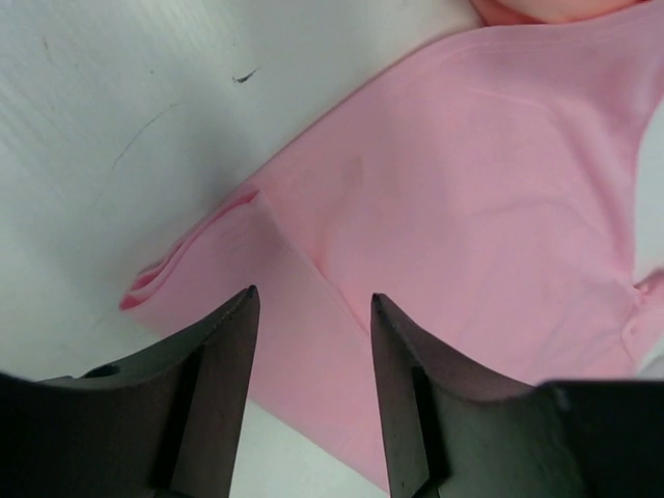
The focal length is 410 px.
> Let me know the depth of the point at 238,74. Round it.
0.19 meters.
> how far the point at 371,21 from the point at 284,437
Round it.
0.29 meters.
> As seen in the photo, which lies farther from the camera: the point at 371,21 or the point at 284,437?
The point at 284,437.
